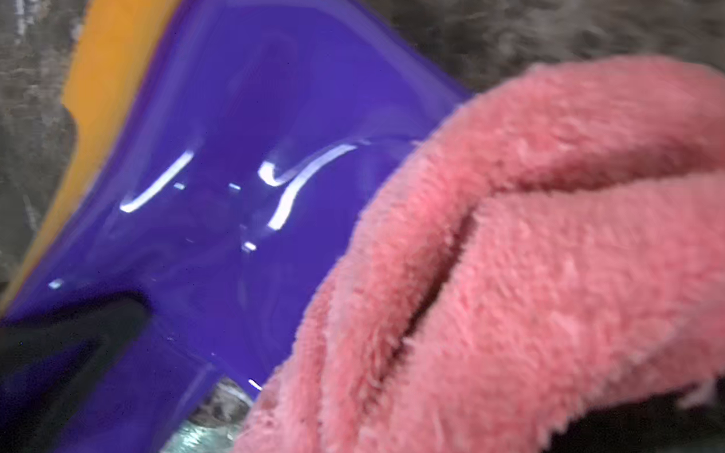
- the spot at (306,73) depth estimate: 127mm
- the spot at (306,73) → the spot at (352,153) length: 27mm
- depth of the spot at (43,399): 160mm
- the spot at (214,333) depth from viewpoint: 171mm
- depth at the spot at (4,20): 321mm
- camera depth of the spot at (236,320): 165mm
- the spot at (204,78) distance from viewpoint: 126mm
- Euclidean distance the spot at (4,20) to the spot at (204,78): 295mm
